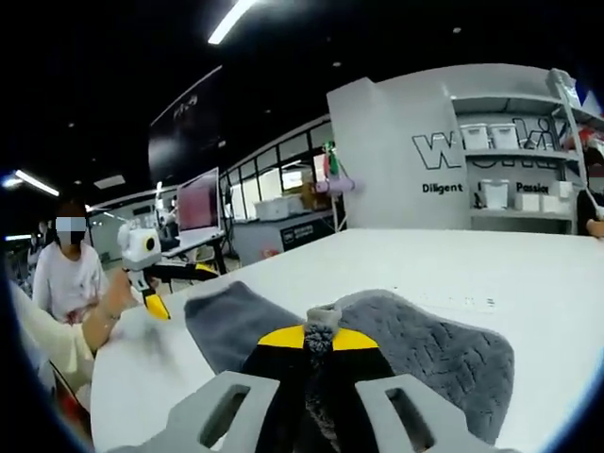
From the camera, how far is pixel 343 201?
280.3 centimetres

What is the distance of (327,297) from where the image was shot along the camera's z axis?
0.396 meters

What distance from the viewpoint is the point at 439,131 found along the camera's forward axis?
1.845m

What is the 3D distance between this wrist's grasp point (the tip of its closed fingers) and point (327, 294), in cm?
29.1

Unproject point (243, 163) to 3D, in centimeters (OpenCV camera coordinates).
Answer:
(-215.1, -222.9, 565.3)

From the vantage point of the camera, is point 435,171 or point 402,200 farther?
point 402,200

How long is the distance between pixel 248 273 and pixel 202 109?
61.9 cm

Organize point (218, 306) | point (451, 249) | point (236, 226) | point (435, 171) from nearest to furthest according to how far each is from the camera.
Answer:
1. point (218, 306)
2. point (451, 249)
3. point (435, 171)
4. point (236, 226)

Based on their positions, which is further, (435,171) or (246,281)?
(435,171)

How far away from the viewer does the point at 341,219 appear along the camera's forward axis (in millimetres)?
2782

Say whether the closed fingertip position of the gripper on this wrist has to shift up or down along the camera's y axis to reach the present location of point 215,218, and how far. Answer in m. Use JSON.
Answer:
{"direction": "up", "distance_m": 0.119}

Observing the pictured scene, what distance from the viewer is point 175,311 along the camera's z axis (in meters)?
0.373

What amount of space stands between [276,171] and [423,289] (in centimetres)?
485.7

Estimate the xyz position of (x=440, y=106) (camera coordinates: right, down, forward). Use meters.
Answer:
(1.573, -1.608, 1.715)

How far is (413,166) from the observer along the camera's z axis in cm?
218.8

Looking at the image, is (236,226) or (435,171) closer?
(435,171)

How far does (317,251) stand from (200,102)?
0.749 m

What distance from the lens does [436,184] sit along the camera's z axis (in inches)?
81.32

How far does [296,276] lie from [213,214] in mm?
405

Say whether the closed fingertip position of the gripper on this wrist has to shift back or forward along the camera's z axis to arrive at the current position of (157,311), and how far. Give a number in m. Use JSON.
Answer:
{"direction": "forward", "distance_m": 0.066}

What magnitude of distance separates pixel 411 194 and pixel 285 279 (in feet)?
7.554

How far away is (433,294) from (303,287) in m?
0.289

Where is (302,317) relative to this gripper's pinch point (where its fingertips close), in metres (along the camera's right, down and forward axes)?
(-0.031, 0.090, 0.207)

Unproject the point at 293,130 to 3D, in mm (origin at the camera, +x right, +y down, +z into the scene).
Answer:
(-451, -2322, 3977)

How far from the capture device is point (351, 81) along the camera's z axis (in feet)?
7.413

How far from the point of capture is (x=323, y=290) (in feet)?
1.426

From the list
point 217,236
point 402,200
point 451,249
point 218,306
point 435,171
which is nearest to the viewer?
point 218,306
